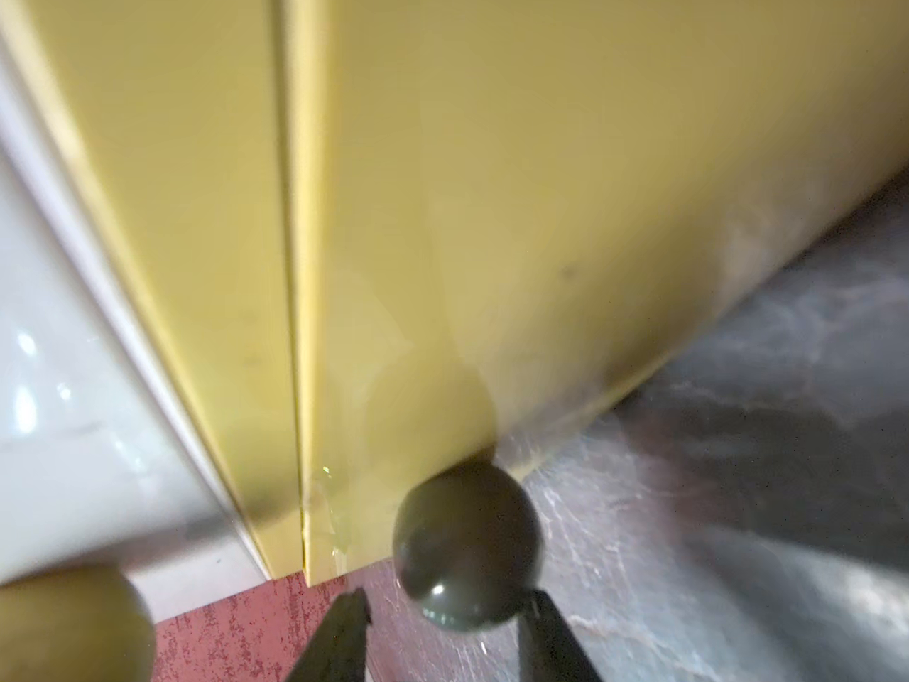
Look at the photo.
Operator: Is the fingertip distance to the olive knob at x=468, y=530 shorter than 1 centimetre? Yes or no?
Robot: no
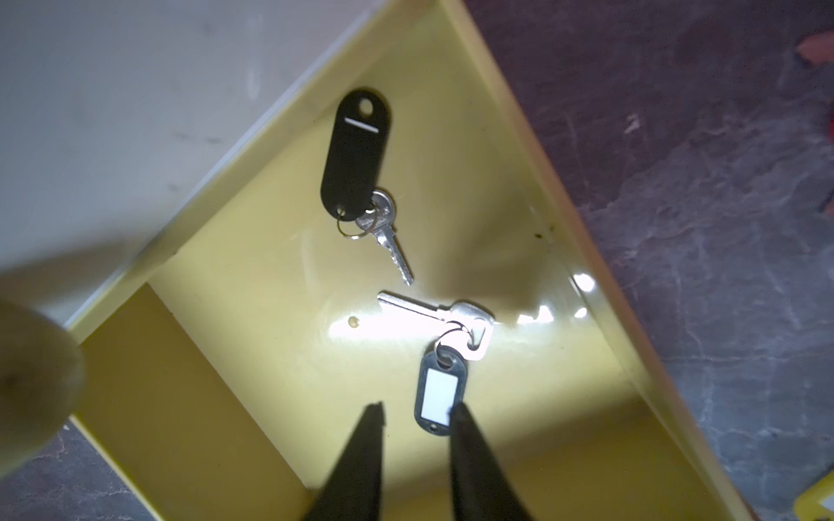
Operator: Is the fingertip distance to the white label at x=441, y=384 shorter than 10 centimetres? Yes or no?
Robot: yes
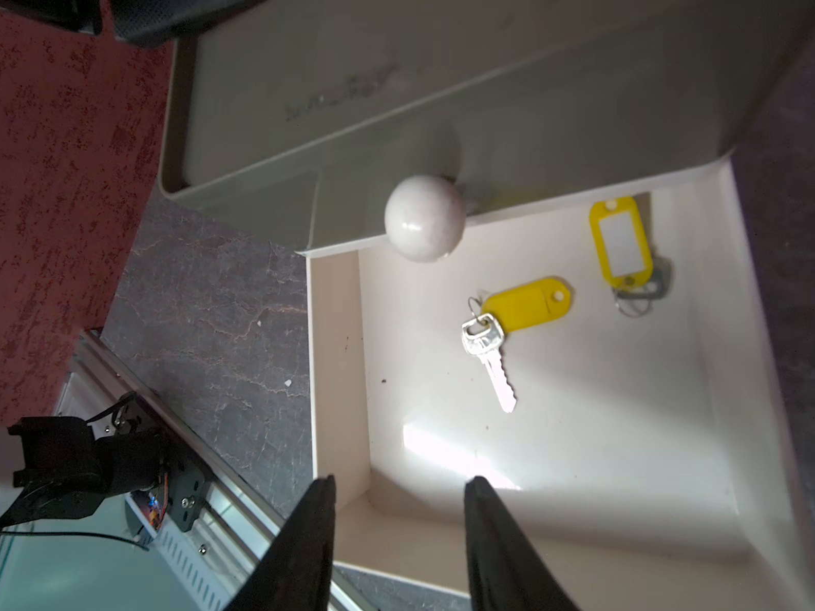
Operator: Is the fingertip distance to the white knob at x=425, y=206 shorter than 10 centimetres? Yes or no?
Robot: yes
